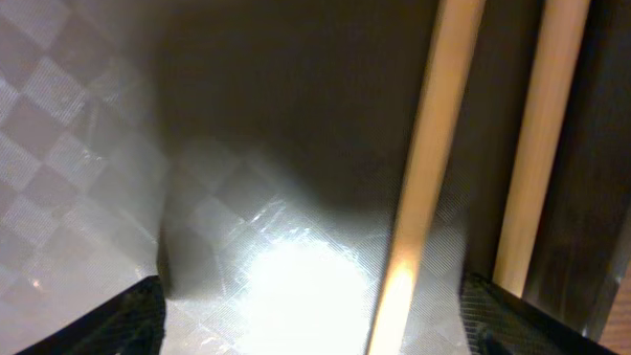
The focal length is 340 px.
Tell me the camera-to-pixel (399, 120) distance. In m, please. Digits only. 0.084
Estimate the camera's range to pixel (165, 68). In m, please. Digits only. 0.081
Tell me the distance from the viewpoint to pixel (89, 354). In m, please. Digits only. 0.065
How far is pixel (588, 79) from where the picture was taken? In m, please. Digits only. 0.077
